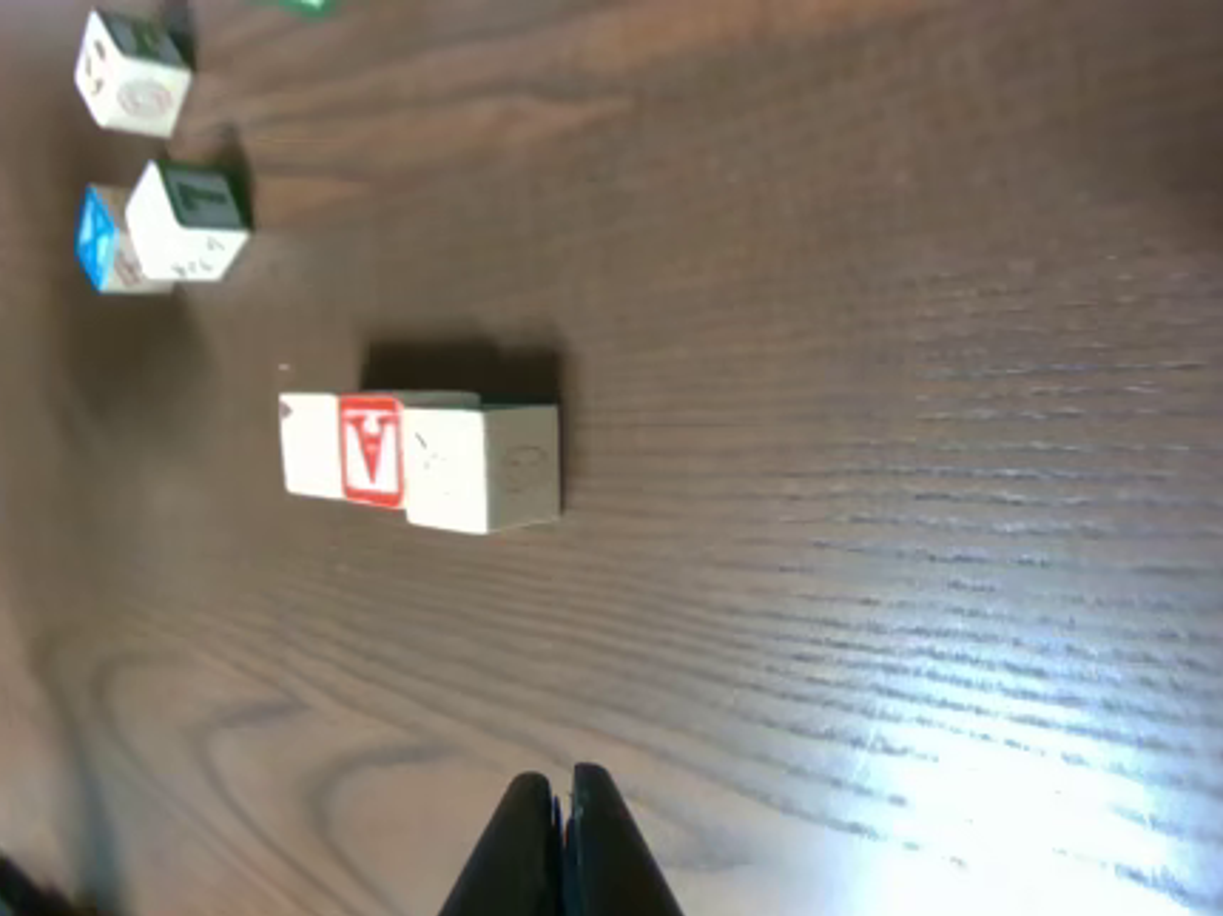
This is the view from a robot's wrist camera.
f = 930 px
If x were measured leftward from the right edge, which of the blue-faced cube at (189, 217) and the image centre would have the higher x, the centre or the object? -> the object
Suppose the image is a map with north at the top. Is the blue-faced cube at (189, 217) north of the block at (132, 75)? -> no
